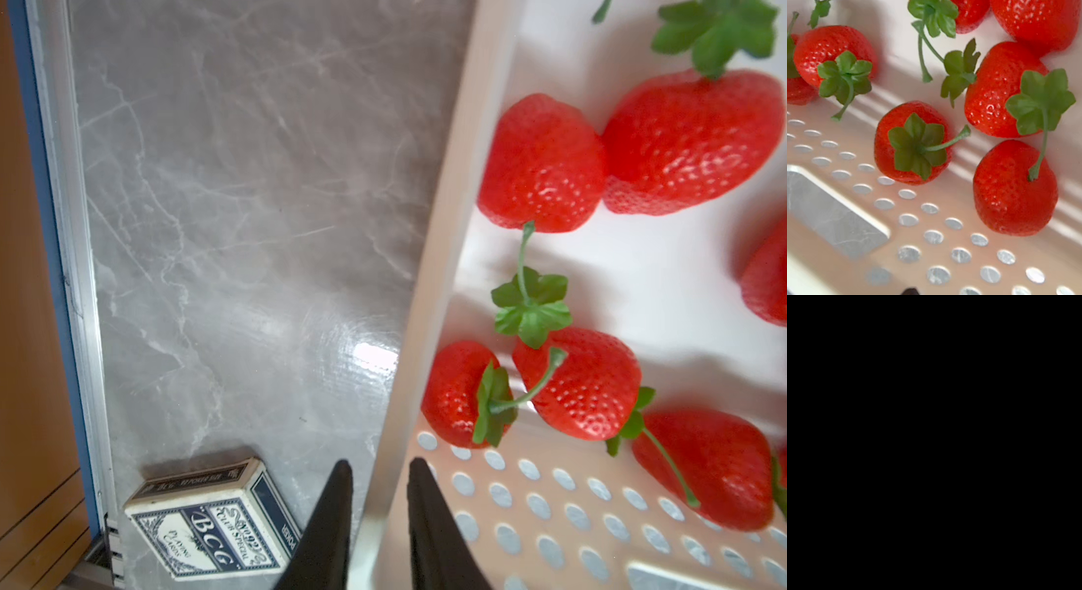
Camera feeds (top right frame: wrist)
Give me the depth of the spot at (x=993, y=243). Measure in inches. Looks like 5.5 in.
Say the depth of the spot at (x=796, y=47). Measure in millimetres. Somewhere near 203 mm.
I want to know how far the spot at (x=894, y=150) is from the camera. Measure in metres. 0.162 m, roughly.
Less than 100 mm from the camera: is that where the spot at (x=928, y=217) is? No
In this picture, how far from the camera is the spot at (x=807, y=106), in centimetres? Somewhere near 22.3 cm.
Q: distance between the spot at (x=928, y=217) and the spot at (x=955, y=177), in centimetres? That's roughly 3.3 cm.
